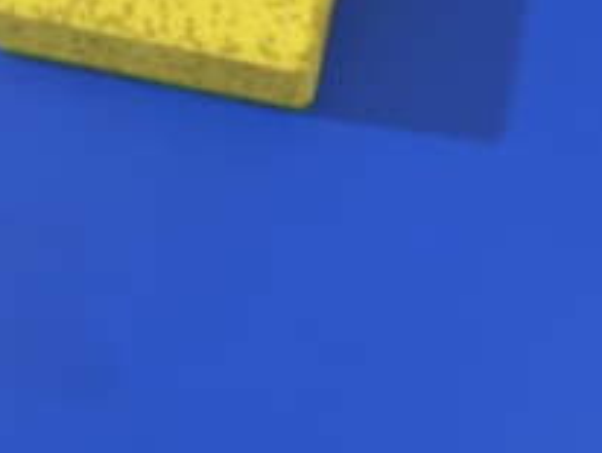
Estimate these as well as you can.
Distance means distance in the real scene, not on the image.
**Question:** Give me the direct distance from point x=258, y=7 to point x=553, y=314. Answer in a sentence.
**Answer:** The distance separating point x=258, y=7 and point x=553, y=314 is roughly 9.2 centimetres.

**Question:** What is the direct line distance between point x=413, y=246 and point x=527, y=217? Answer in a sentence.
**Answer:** The distance from point x=413, y=246 to point x=527, y=217 is 2.6 centimetres.

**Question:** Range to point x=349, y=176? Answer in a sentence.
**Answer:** The range from the camera to point x=349, y=176 is 22.4 centimetres.

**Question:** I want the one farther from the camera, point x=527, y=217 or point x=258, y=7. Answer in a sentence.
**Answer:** Of the pair point x=527, y=217 and point x=258, y=7, the one farther out is point x=527, y=217.

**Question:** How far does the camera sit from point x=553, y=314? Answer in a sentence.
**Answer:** The range from the camera to point x=553, y=314 is 22.0 centimetres.

